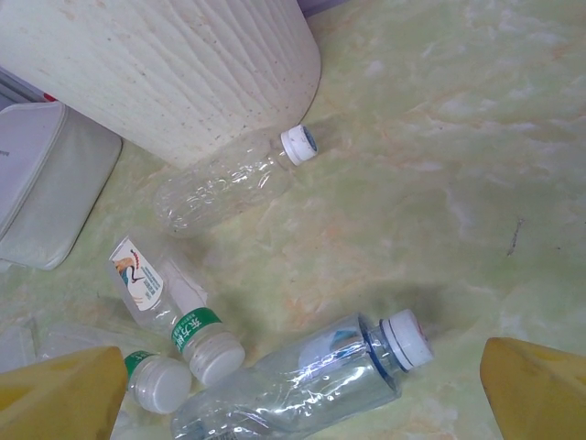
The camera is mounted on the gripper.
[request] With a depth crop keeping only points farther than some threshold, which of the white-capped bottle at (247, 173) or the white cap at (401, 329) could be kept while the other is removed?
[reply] The white-capped bottle.
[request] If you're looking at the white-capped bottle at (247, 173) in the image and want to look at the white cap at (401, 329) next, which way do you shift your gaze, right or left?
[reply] Right.
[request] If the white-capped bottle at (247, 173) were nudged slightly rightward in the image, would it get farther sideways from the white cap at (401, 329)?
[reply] No.
